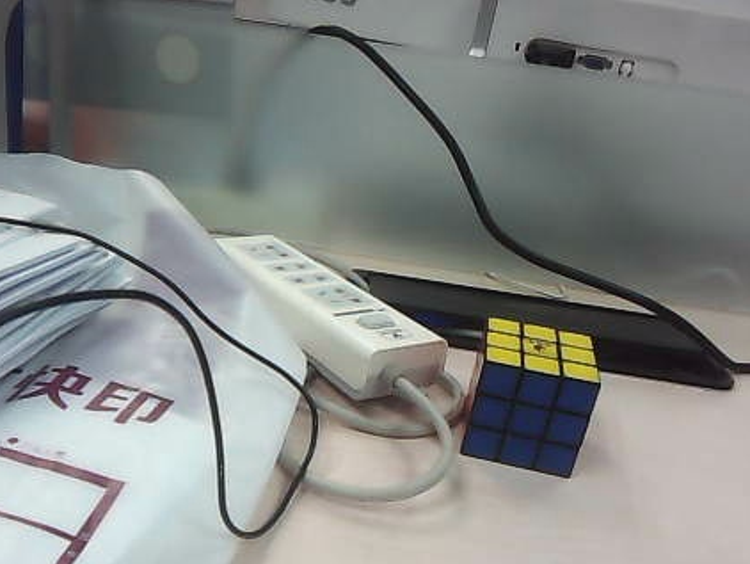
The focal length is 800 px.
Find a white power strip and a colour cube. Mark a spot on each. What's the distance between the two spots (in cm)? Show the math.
White power strip: at (354, 337), depth ≈ 44.3 cm
Colour cube: at (535, 381), depth ≈ 40.1 cm
Difference in the image plane ≈ 9.0 cm
Depth difference = 44.3 - 40.1 = 4.2 cm
Total distance = √(difference in the image plane² + depth difference²) = √(9.0² + 4.2²) = 9.9 cm
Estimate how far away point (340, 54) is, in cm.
60.6
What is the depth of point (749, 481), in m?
0.439
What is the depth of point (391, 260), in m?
0.679
